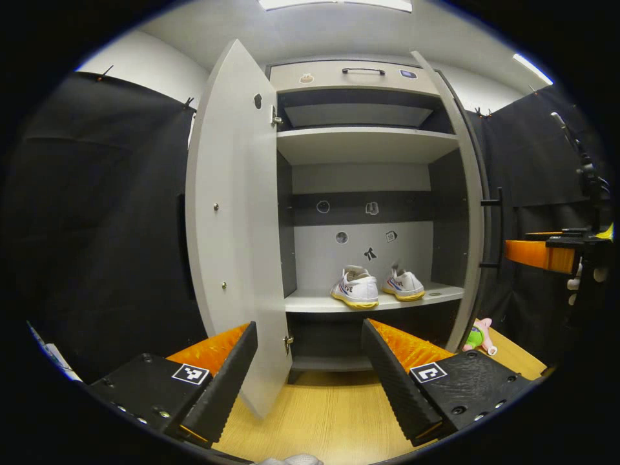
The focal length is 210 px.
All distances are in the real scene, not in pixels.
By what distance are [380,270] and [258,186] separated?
0.528 m

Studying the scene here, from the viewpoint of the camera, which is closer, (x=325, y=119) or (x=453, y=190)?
(x=453, y=190)

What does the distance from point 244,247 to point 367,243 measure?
0.486 metres

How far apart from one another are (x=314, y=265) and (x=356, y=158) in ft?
1.372

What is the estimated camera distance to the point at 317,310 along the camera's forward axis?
1.426 feet

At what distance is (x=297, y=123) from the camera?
1.963ft

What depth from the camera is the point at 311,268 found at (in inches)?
27.03

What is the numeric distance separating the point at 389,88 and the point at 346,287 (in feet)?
1.810

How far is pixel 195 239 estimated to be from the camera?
0.551 ft

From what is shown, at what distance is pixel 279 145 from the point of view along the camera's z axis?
0.467 metres

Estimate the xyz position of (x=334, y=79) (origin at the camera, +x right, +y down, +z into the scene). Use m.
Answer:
(0.055, -0.421, 0.366)

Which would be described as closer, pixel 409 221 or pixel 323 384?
pixel 323 384

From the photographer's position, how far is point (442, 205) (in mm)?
548

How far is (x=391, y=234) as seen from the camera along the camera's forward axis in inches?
25.83

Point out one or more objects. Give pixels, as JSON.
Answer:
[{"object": "pink-and-green plush toy", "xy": [477, 334]}, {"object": "wooden floor", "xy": [322, 420]}]

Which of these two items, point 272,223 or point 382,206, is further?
point 382,206

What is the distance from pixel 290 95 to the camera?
40.7cm

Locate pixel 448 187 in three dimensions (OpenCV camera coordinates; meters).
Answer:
(0.403, -0.151, 0.492)
